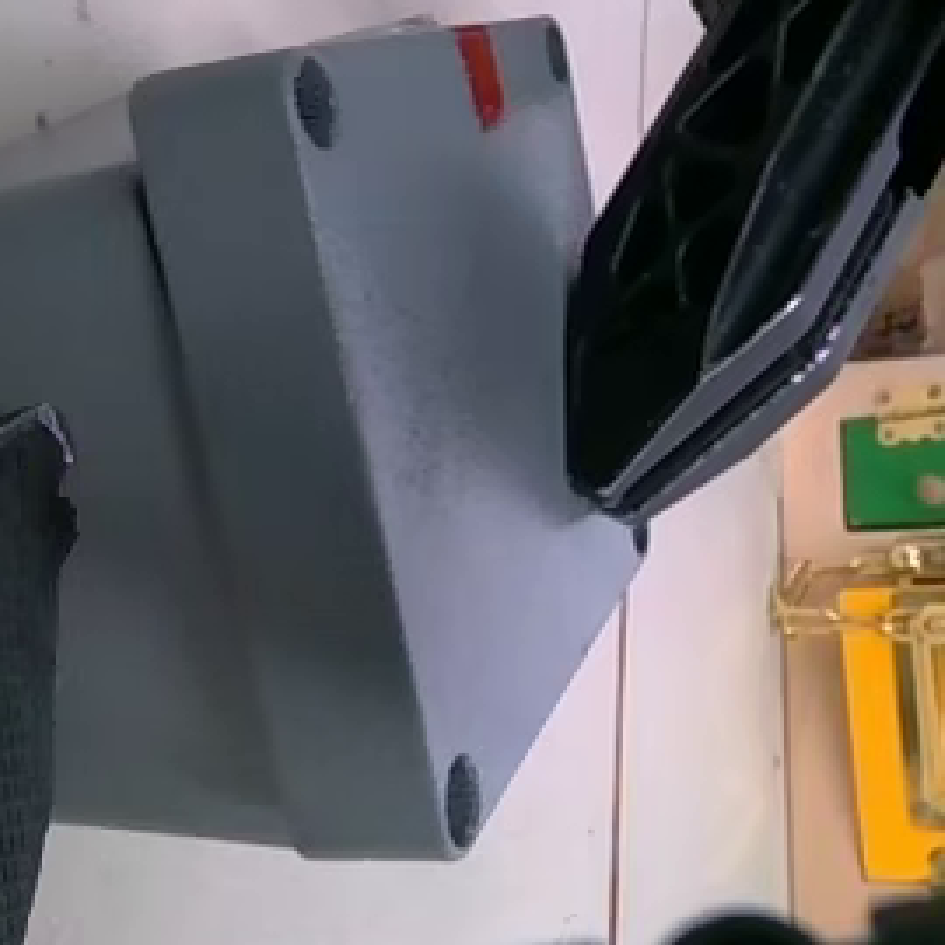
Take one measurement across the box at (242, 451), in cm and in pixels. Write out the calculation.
Physical size ≈ 6.3 cm
Endpoints: (166, 70), (324, 860)
Size in pixels = sqrt((324 - 166)^2 + (860 - 70)^2) = 806 px
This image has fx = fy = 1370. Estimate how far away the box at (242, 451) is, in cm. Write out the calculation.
Distance from the camera = focal length * physical size / size in pixels = 1370 * 6.3 / 806 = 10.7 cm
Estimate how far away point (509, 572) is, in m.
0.125
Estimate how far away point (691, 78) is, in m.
0.147
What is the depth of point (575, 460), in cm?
13.9
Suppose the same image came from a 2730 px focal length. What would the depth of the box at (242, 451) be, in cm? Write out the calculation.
Distance from the camera = focal length * physical size / size in pixels = 2730 * 6.3 / 806 = 21.3 cm
